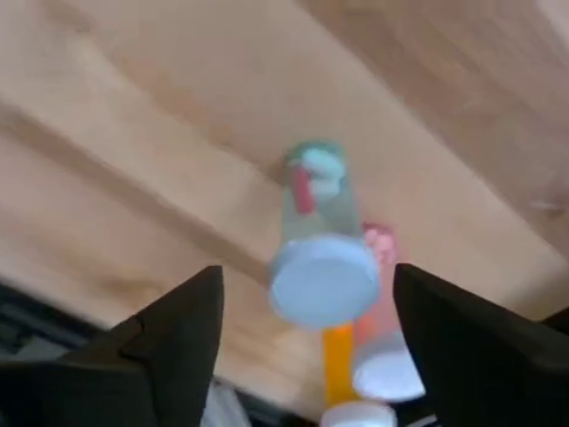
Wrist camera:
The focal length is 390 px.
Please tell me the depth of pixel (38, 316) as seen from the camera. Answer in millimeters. 202 mm
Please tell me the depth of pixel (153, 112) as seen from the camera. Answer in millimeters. 136 mm
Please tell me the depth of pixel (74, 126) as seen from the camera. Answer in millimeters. 140 mm
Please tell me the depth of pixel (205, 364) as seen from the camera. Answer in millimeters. 85 mm
